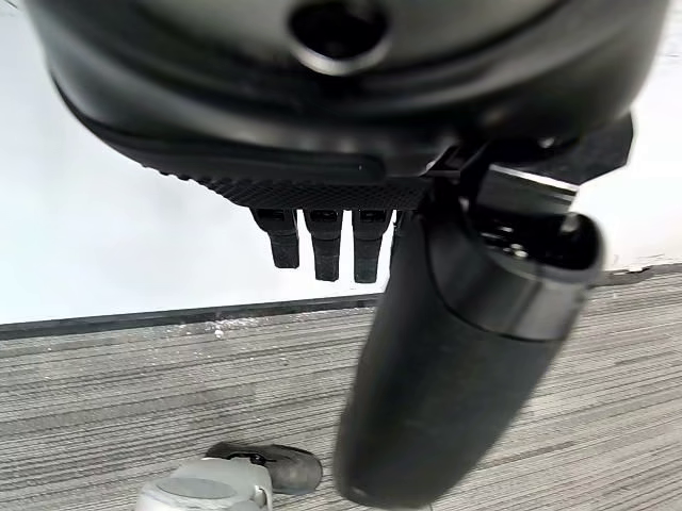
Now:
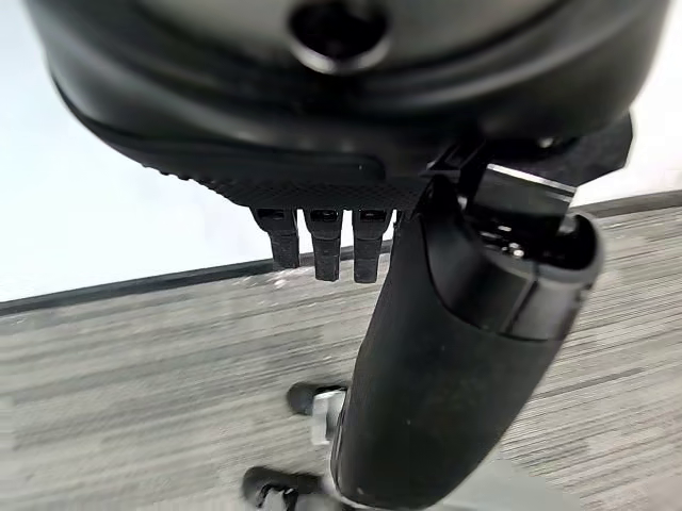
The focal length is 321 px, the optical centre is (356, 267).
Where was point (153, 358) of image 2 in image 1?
[52, 412]
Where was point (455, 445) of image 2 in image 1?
on the gripper
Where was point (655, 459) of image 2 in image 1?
out of view
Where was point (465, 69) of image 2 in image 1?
on the gripper
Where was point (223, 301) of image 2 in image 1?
[143, 351]
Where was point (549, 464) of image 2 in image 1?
out of view
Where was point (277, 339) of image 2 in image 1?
[202, 396]
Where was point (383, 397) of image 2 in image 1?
on the gripper
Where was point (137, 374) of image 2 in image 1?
[31, 430]
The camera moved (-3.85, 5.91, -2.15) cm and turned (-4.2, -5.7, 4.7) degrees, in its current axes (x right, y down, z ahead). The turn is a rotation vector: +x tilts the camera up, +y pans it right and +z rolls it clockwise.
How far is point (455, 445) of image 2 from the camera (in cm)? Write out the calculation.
In image 1: it moves with the camera, so can't triangulate
Depth by eye ≈ 6.4 cm
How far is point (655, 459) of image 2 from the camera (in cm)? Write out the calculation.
In image 1: out of view, so can't triangulate
Depth by eye ≈ 60.6 cm
